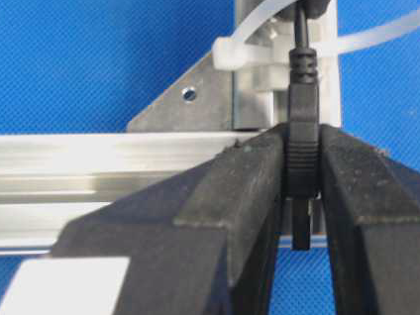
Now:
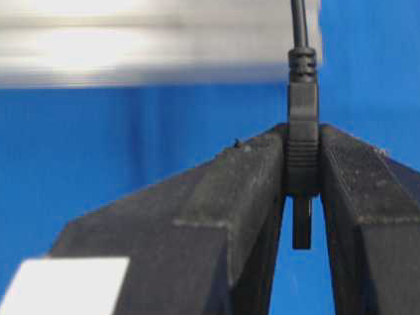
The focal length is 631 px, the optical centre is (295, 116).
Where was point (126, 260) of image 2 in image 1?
on the gripper
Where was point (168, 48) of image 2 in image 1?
hidden
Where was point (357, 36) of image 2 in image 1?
hidden
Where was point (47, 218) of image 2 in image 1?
out of view
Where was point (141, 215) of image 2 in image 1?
on the gripper
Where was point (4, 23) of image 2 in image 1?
out of view
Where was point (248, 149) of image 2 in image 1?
on the gripper
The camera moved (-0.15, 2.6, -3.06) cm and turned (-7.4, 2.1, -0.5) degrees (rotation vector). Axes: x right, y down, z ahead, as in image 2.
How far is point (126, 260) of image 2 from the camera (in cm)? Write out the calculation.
Match in image 1: it moves with the camera, so can't triangulate
Depth ≈ 7.0 cm
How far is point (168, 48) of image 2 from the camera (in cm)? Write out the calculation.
Match in image 1: hidden, so can't triangulate
Depth ≈ 19.0 cm
